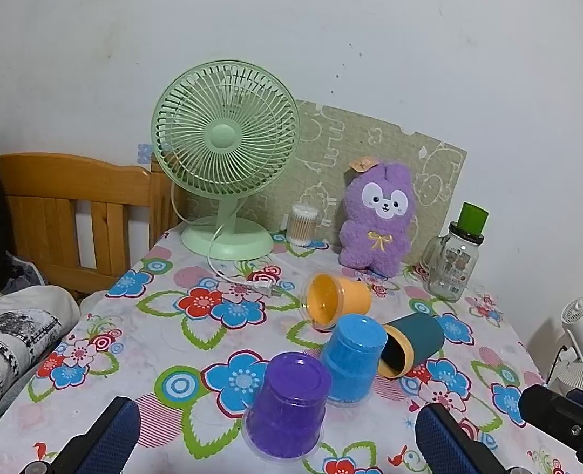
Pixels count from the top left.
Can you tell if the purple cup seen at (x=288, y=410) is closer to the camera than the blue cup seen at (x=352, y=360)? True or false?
true
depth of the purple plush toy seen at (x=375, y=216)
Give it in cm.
About 60.2 cm from the camera.
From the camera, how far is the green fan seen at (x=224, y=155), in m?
Somewhere near 0.460 m.
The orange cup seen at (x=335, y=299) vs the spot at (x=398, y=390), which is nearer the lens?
The closer one is the spot at (x=398, y=390).
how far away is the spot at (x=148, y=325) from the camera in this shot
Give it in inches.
It's roughly 14.5 in from the lens.
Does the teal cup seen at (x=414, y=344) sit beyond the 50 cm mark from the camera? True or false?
false
